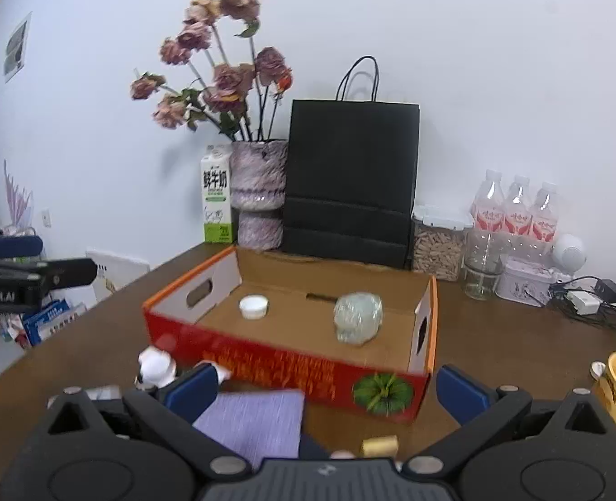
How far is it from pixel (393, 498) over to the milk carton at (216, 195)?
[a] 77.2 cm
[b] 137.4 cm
a
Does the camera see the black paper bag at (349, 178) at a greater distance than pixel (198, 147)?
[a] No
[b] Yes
a
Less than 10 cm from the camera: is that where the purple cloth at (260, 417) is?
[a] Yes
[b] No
b
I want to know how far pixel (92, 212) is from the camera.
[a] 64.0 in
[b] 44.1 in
b
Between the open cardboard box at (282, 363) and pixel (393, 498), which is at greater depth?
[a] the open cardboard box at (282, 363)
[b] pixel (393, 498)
a
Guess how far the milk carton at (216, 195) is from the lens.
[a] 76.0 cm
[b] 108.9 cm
a
